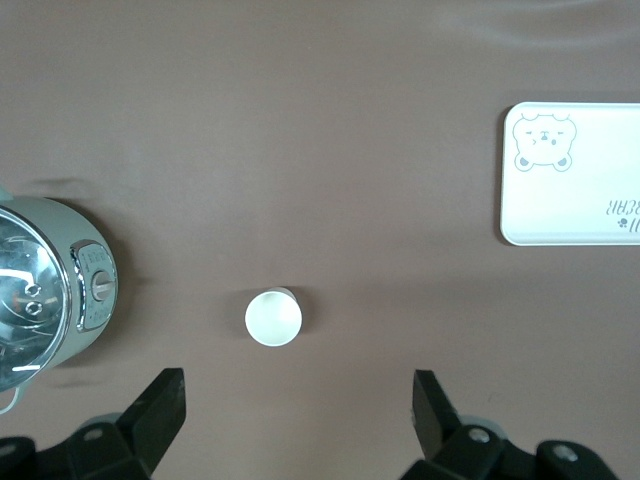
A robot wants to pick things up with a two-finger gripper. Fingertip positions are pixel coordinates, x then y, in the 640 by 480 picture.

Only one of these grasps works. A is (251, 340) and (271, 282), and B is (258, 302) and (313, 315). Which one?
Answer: A

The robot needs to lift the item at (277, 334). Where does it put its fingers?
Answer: [[244, 305], [304, 323]]

